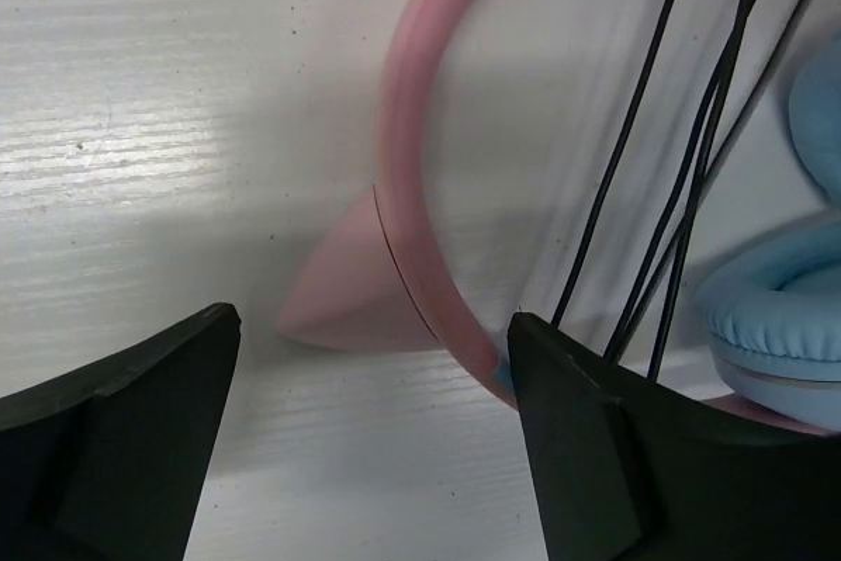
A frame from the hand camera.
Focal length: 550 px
- claw tip to the pink headband @ (374, 291) distance: 0.022 m
- forward distance from the jaw tips along the gripper's pointing direction to the light blue earcup @ (772, 305): 0.008 m
- the light blue earcup @ (772, 305) sideways correction: 0.115 m to the right
